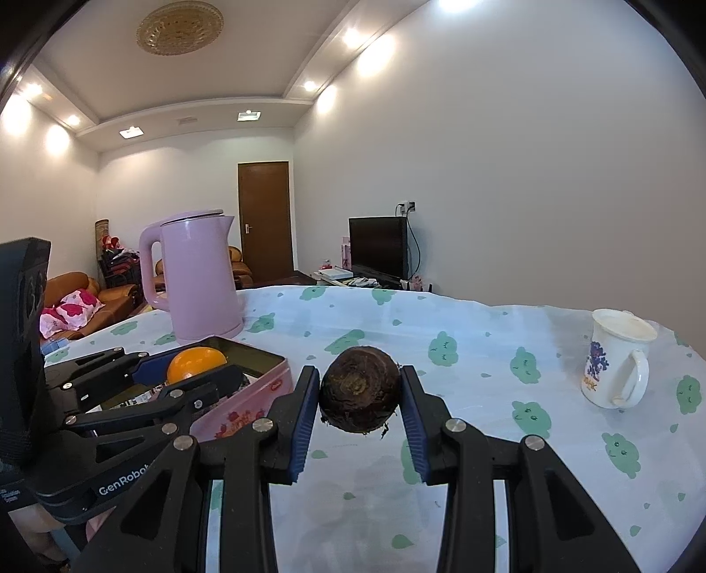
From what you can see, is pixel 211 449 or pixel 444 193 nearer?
pixel 211 449

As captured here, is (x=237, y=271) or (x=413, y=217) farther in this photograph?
(x=237, y=271)

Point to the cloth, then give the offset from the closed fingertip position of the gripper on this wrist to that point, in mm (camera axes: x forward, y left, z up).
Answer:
(476, 353), offset (221, -166, -34)

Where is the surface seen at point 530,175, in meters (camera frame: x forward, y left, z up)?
(1.015, -0.844, 0.625)

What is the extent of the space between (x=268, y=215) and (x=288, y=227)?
1.378 feet

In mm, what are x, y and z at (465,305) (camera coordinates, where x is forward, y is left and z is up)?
(399, -169, -3)

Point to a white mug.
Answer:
(616,359)

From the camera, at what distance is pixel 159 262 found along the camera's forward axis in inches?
126.46

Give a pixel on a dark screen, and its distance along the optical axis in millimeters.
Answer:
(378,247), 2046 millimeters

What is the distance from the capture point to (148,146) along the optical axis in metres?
2.840

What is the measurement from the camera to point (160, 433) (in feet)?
0.248

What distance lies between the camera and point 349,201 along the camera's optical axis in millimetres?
2601

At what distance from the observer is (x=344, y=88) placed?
89.91 inches

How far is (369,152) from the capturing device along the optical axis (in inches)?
84.62

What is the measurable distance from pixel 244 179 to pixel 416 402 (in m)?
4.645

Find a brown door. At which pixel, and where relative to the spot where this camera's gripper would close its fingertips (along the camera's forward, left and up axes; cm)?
(264, 221), offset (402.3, 151.8, 139.4)

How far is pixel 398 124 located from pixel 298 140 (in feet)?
8.682

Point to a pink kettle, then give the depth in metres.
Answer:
(200, 272), 0.391 metres

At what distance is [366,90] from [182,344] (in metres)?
2.645

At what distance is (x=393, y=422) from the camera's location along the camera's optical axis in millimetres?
243

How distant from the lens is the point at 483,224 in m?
1.339

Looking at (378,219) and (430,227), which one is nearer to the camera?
(430,227)
